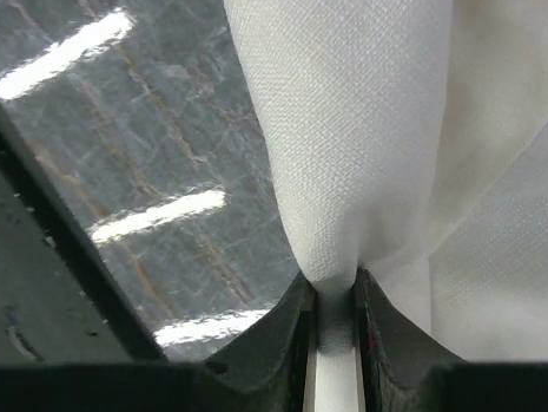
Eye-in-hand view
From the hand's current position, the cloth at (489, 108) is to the right.
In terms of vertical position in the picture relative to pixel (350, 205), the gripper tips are further down.
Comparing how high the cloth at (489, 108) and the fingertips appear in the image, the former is higher.
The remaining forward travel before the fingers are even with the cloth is 0.03 m.
